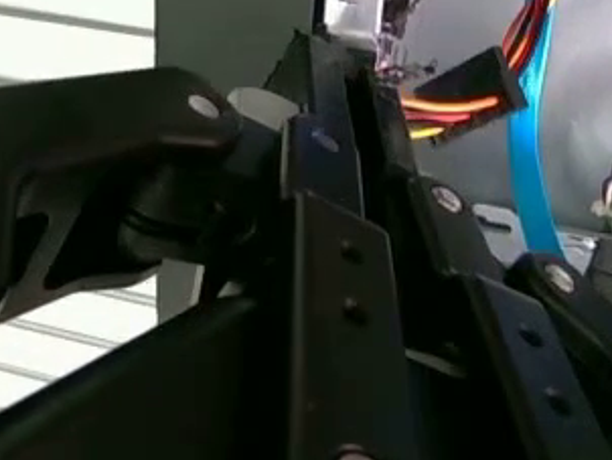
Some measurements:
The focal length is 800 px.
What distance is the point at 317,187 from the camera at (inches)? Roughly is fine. 4 inches
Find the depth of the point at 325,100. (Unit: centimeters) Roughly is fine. 13 centimeters
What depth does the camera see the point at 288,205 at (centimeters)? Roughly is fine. 10 centimeters
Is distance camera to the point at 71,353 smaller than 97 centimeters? yep
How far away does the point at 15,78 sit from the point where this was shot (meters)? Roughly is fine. 0.40 meters
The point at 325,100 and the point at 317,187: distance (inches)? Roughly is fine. 1 inch
